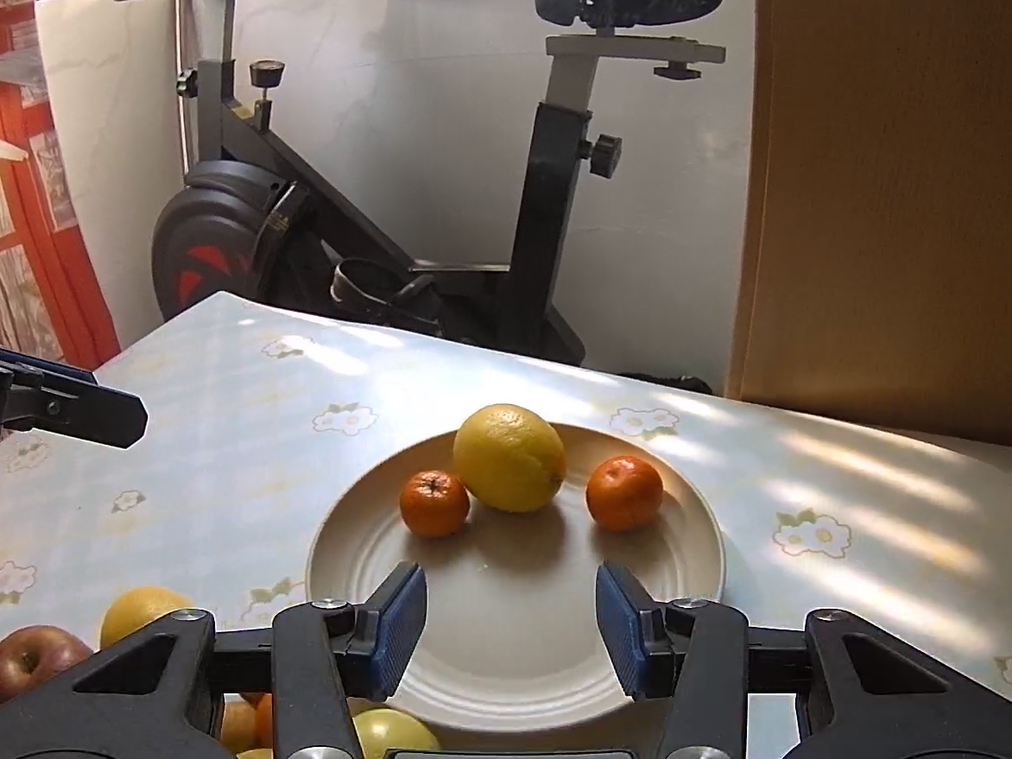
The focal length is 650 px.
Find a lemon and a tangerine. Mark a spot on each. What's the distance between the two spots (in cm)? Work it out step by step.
Lemon: pixel (509, 457), depth: about 31.8 cm
Tangerine: pixel (624, 491), depth: about 31.4 cm
Difference across the image: about 5.9 cm
Depth difference = 31.8 - 31.4 = 0.4 cm
Distance = sqrt(difference across the image^2 + depth difference^2) = sqrt(5.9^2 + 0.4^2) = 5.9 cm
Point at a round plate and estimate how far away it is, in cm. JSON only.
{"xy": [509, 651], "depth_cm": 27.6}
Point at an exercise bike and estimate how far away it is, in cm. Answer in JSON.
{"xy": [260, 226], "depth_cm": 93.9}
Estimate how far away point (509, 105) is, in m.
0.98
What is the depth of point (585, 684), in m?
0.26
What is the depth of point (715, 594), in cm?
26.4
